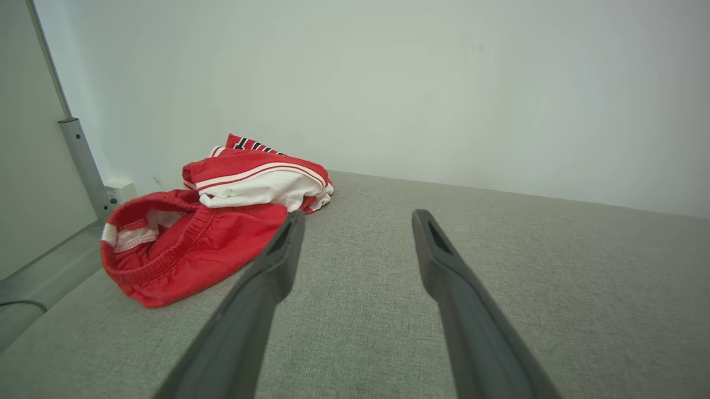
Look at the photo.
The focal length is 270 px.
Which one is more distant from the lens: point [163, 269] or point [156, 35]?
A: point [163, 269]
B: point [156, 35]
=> B
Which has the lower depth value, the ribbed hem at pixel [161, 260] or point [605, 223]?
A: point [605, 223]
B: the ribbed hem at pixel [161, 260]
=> B
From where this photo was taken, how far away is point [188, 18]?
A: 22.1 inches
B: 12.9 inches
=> A
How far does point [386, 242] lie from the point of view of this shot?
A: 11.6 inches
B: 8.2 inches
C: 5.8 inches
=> A
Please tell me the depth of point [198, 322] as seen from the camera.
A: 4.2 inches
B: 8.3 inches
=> B
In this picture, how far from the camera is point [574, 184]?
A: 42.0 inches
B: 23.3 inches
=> B
